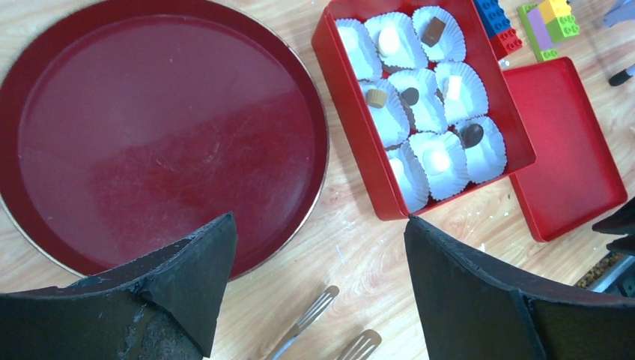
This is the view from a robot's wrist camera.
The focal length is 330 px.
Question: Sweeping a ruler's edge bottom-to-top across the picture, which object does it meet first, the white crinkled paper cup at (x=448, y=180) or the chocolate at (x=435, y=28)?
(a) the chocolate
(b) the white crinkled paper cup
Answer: b

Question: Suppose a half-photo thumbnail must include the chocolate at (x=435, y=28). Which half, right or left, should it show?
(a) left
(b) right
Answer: b

